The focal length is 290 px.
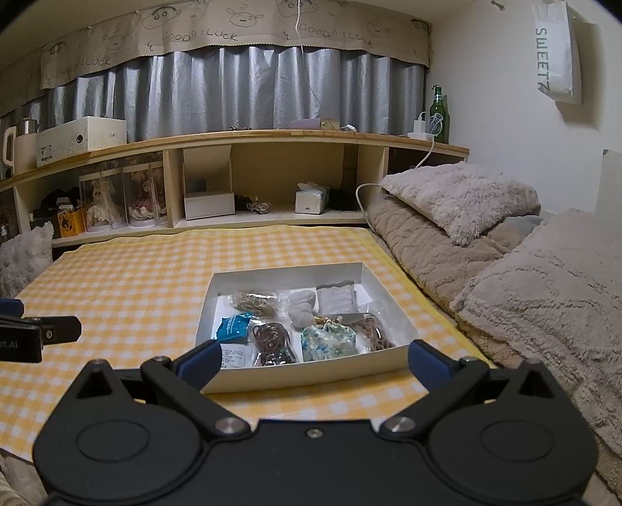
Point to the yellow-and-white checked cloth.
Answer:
(136,288)

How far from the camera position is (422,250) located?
641mm

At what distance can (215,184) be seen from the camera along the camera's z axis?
1.01m

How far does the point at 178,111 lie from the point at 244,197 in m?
0.47

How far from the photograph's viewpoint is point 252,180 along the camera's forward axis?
104.6 cm

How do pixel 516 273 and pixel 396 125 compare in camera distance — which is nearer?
pixel 516 273

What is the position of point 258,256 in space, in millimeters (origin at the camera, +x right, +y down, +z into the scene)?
(-150, -37, 724)

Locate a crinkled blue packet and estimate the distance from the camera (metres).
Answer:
[233,329], 0.441 metres

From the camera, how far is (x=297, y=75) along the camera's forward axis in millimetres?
966

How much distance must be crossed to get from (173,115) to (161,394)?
3.871 ft

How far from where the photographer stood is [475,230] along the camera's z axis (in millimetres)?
585

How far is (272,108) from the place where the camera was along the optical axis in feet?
3.37

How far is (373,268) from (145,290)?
0.54m

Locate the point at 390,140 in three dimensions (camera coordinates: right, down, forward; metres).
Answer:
(0.237, -0.422, 0.850)

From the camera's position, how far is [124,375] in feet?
0.25

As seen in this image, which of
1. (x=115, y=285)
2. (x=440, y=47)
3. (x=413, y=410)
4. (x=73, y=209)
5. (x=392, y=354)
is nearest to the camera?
(x=413, y=410)

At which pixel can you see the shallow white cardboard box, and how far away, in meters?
(311, 368), 0.347 meters

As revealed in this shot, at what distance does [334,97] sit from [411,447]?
1265 millimetres

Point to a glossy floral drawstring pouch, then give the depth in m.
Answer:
[329,341], 0.395 m

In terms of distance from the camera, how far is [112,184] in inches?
31.66

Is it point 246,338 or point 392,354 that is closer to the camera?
point 392,354
